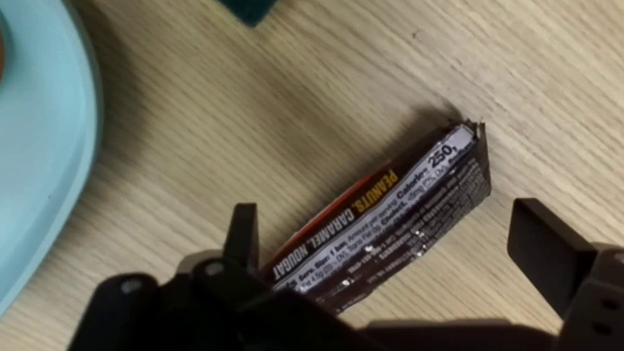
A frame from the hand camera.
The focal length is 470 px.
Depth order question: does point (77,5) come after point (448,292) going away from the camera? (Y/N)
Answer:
N
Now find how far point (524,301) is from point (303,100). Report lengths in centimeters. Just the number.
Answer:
13.0
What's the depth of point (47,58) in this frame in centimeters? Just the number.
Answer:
16.9
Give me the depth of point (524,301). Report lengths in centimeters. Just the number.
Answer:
20.8
